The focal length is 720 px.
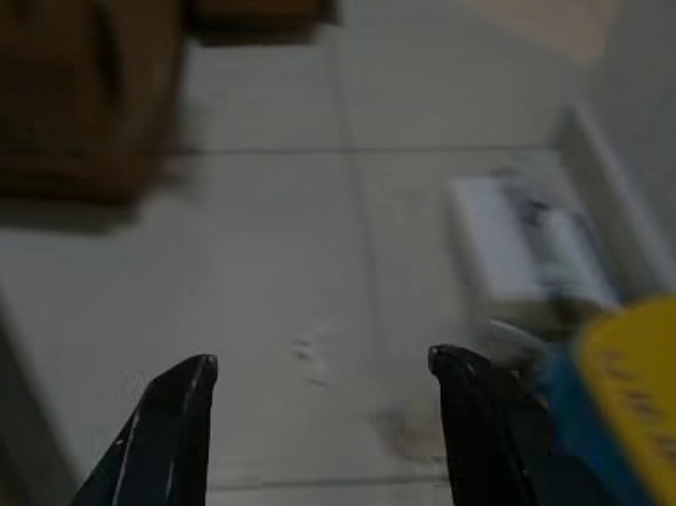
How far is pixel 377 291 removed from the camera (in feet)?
3.31

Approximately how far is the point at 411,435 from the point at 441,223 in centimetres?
35.0

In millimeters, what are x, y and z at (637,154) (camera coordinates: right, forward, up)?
(399, 1016, 133)

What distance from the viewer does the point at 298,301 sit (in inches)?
38.72

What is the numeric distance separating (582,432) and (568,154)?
0.62 metres

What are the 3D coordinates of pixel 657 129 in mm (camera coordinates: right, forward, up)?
(408, 975, 160)

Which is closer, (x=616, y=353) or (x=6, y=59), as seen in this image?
(x=616, y=353)

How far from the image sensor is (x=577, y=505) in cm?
7.6

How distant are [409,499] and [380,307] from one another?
10.31 inches

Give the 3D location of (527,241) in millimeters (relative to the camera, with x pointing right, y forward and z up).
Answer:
(243, 970, 15)

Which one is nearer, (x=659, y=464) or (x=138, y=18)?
(x=659, y=464)

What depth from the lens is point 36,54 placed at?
2.807 feet

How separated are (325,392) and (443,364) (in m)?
0.81

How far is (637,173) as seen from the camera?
3.338 feet

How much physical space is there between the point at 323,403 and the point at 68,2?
1.875 feet

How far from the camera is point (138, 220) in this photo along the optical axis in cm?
104.6

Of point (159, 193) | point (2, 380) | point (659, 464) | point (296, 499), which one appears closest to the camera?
point (2, 380)

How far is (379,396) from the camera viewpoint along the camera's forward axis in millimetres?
908

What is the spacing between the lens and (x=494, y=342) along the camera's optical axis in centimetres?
92.8

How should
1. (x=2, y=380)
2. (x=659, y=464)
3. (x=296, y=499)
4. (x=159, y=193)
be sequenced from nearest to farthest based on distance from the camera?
(x=2, y=380)
(x=659, y=464)
(x=296, y=499)
(x=159, y=193)

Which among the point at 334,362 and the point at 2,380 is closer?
the point at 2,380

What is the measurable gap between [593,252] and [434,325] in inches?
9.92

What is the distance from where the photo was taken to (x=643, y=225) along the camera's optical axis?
3.278 ft
